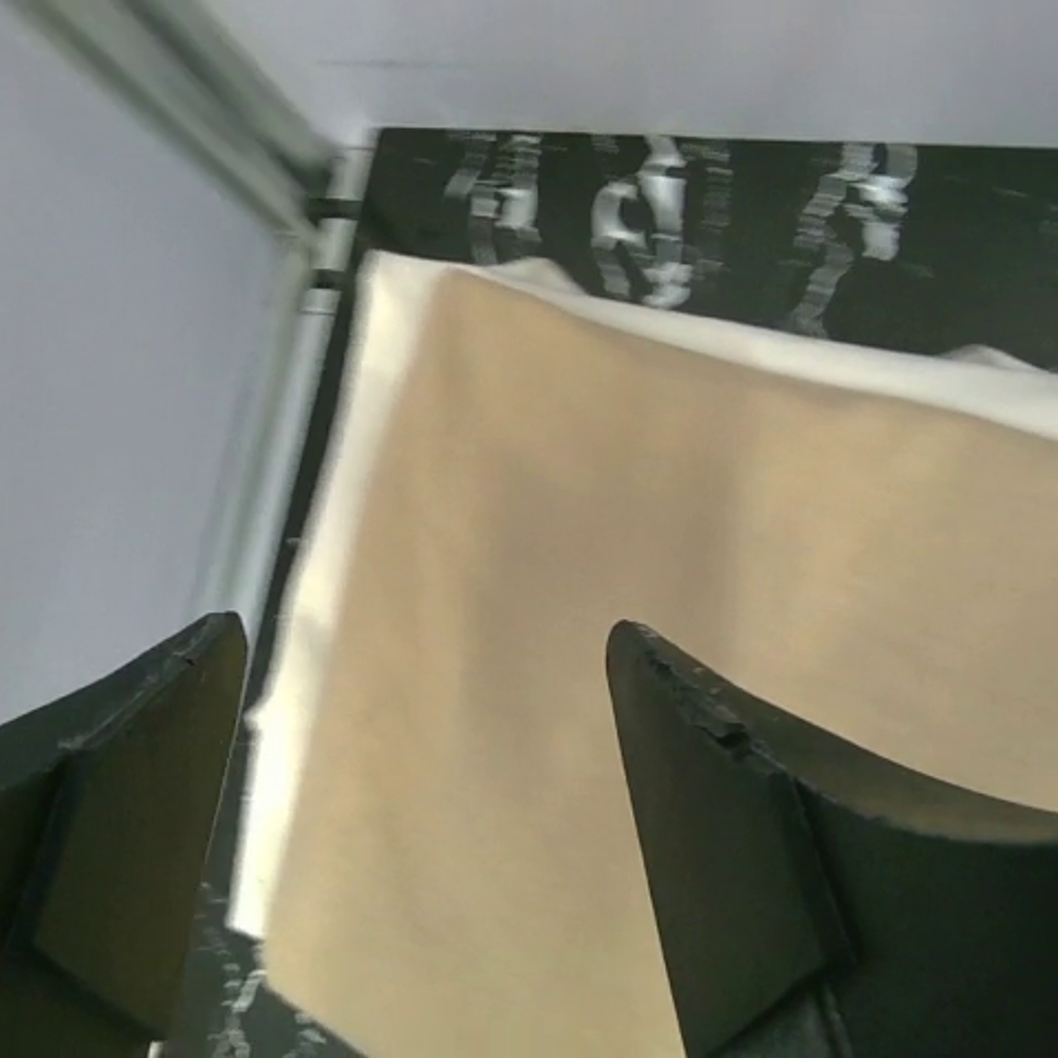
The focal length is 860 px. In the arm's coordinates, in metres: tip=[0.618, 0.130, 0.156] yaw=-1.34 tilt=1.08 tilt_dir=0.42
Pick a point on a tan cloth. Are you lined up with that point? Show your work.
Tan cloth: pixel (904, 571)
Going straight down, the gripper lands at: (550, 667)
Gap right in the picture ≈ 0.094 m
Gap up in the picture ≈ 0.024 m
Picture right, in the arm's axes = (cos(yaw), sin(yaw)) = (cos(-1.34), sin(-1.34)) = (0.229, -0.973)
Picture up, in the arm's axes = (-sin(yaw), cos(yaw)) = (0.973, 0.229)
Move = gap right × picture right + gap up × picture up = 0.094 × (0.229, -0.973) + 0.024 × (0.973, 0.229) = (0.045, -0.086) m
New position = tip + move = (0.618, 0.130) + (0.045, -0.086) = (0.663, 0.044) m
Distance to move = √(0.045² + (-0.086)²) = 0.097 m
Lined up (within 0.02 m)? 0.097 ≥ 0.02, so no
